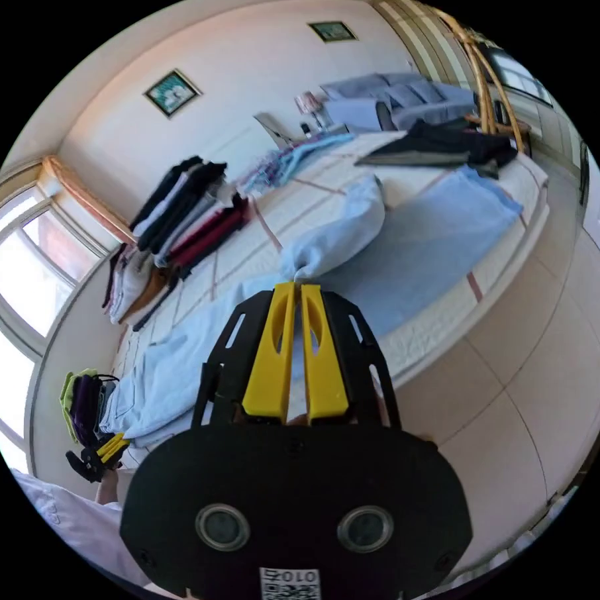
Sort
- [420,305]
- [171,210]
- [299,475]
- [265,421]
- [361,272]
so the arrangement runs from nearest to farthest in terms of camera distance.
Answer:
[299,475] → [265,421] → [420,305] → [361,272] → [171,210]

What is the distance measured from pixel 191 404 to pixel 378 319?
315 mm

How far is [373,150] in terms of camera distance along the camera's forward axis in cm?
43.3

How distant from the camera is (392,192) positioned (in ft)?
0.970

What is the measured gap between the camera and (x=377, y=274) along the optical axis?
0.739 ft

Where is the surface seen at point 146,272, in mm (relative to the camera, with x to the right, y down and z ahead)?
(-651, -126, 624)

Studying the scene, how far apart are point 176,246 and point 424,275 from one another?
725 mm

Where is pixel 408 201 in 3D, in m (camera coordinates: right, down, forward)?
(0.181, -0.168, 0.258)

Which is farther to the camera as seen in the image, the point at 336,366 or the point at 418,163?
the point at 418,163

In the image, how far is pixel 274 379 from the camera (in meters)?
0.067

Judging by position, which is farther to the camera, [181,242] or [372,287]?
[181,242]

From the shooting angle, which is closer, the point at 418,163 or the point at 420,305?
the point at 420,305

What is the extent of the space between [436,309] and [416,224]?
0.128 m

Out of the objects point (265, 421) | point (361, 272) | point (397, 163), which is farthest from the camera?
point (397, 163)

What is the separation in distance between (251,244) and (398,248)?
36.7cm

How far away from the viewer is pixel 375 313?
0.700ft

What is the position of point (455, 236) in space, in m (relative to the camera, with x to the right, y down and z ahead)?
(0.202, -0.085, 0.183)

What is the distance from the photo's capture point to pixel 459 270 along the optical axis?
17.2 centimetres

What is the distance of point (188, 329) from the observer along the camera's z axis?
1.219 feet

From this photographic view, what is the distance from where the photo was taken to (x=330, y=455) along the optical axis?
0.041m

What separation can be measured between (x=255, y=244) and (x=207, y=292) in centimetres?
17.8

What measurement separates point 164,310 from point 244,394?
76.2 centimetres

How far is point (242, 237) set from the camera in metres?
0.553
